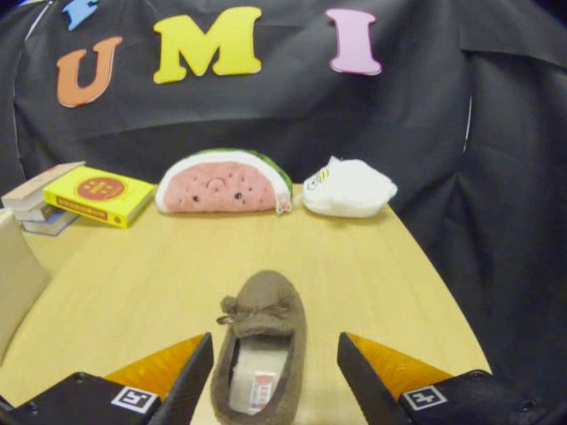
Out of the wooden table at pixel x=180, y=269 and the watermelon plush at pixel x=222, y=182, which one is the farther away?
The watermelon plush, I'd say.
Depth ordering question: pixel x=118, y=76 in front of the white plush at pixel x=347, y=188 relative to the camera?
no
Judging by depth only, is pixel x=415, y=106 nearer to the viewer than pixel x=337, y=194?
no
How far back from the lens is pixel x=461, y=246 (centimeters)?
Around 70 centimetres.
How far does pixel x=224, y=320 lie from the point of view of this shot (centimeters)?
About 27 centimetres.
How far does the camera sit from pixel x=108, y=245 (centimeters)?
It's 44 centimetres away.
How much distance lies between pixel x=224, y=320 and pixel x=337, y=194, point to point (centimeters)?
About 34 centimetres apart.
